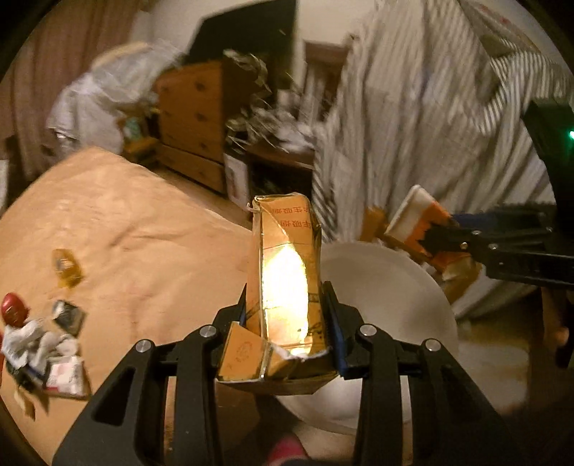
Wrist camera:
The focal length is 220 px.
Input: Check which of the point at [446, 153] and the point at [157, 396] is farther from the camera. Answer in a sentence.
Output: Comparing how far the point at [446, 153] and the point at [157, 396] are from the camera, the farther is the point at [446, 153].
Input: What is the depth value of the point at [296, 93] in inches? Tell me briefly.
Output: The point at [296, 93] is at a depth of 40.9 in.
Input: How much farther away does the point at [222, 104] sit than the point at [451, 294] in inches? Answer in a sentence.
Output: The additional distance from the camera to the point at [222, 104], beyond the point at [451, 294], is 23.7 in.
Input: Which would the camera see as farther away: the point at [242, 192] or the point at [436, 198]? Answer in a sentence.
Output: Out of the point at [242, 192] and the point at [436, 198], the one further from the camera is the point at [242, 192].
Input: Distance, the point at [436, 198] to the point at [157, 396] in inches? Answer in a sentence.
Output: Going straight from the point at [436, 198] to the point at [157, 396] covers 30.0 in.
